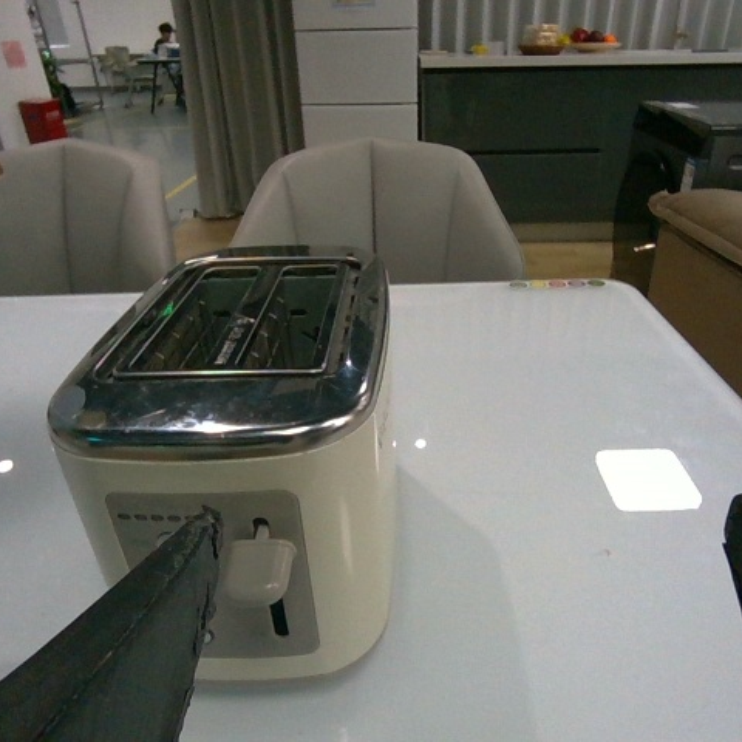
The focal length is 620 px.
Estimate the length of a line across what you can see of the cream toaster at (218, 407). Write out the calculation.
True size ≈ 27.2 cm
Endpoints: (215, 253), (226, 681)
Size in pixels = √((226 − 215)² + (681 − 253)²) = 428 px
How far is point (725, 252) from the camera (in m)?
1.381
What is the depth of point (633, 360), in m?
0.681
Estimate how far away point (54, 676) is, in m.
0.066
